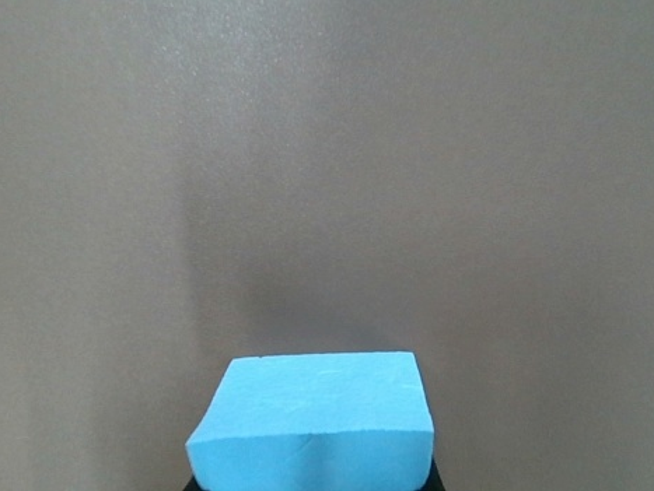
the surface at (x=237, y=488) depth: 0.120 m
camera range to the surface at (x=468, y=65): 0.168 m
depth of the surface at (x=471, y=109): 0.170 m
